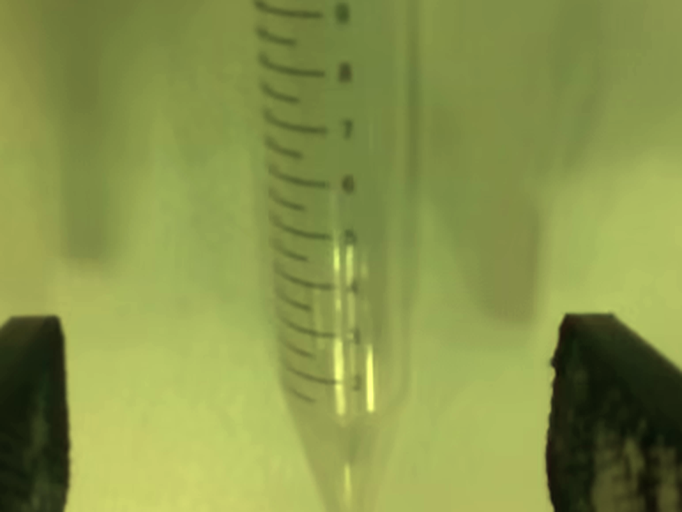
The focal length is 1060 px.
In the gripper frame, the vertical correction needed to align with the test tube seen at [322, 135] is 0.02 m up.
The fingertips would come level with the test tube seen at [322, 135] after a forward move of 0.02 m.
